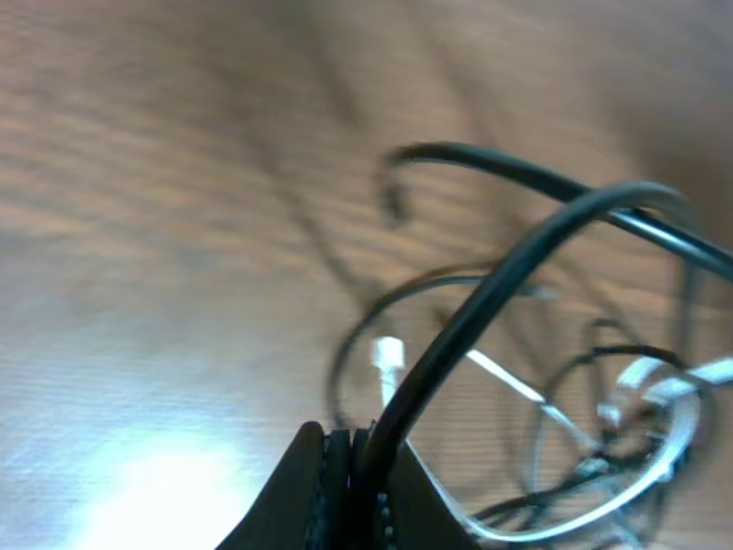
> What's the range from the camera to the spot at (341, 268)?
28.3 centimeters
> Which one is closer to the lens, the spot at (515, 310) or the spot at (243, 301), in this image?
the spot at (243, 301)
> Between the spot at (622, 332) and the spot at (474, 95), what's closest to the camera?
the spot at (474, 95)
> Where along the depth axis is the spot at (148, 223), counting from the camera?
24.4 centimeters
> How much is the distance from the spot at (515, 310) to the spot at (564, 52)?
17.8 centimeters
> Estimate the distance from the camera to the spot at (564, 52).
33.9 centimeters
